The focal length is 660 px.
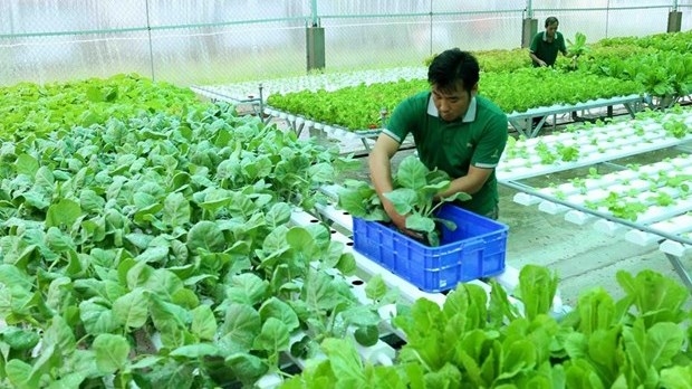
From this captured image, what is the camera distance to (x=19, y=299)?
169cm

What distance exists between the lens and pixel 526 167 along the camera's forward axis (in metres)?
3.89

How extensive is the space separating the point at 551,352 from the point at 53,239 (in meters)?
1.49

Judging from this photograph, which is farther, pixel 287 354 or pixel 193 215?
pixel 193 215

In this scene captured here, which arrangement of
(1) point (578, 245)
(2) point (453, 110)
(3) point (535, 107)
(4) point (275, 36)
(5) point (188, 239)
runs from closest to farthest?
(5) point (188, 239) < (2) point (453, 110) < (1) point (578, 245) < (3) point (535, 107) < (4) point (275, 36)

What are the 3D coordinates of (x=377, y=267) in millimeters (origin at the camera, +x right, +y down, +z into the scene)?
(109, 250, 2260)

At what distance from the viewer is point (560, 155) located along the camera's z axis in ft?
13.3

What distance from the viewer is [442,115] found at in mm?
2701

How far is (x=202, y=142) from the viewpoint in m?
3.08

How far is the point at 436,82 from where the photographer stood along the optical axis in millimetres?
2486

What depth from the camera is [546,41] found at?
7.90 m

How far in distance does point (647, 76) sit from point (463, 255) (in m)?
5.14

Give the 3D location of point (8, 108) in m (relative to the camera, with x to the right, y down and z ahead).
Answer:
(-2.35, -0.60, 4.61)

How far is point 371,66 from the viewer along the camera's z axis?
9203 millimetres

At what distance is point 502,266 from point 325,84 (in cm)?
527

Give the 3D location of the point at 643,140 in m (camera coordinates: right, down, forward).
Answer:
(2.00, -0.36, 4.44)

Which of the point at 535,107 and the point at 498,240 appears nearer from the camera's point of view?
the point at 498,240

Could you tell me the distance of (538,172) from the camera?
3.82 metres

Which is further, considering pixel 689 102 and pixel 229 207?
pixel 689 102

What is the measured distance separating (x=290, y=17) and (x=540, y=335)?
773 cm

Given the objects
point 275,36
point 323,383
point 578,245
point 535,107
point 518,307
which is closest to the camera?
point 323,383

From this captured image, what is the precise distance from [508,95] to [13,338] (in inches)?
183

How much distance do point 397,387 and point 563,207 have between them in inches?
89.0
